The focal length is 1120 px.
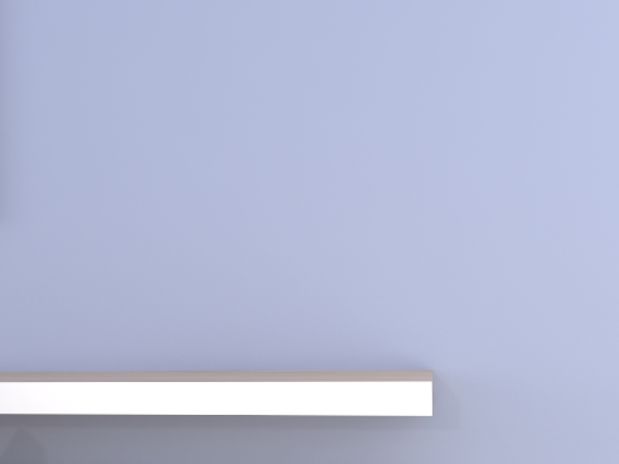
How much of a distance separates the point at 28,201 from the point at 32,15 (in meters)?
0.44

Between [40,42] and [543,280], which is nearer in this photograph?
[543,280]

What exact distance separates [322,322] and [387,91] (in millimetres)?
533

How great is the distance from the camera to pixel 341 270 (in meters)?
2.53

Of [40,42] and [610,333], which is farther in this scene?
[40,42]

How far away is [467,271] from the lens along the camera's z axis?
8.20 ft

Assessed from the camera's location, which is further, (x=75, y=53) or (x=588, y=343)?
(x=75, y=53)

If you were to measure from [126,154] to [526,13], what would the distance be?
939mm

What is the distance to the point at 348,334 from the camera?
251cm

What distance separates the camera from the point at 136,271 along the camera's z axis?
2578 mm

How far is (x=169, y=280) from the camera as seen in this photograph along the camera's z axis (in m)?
2.57

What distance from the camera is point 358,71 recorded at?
101 inches

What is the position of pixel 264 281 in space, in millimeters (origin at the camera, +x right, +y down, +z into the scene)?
(-103, 113, 2546)

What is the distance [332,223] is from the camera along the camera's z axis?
2.54 m

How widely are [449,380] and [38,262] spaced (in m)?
0.99

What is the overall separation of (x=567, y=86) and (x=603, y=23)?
15 centimetres

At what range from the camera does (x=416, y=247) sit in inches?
99.0

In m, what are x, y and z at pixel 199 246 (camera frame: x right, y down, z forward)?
(-0.25, 0.03, 2.57)

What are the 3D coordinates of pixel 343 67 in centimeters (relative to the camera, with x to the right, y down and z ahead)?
(7, -37, 256)

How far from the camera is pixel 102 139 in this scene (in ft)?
8.57

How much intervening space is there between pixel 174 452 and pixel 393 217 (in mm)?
732
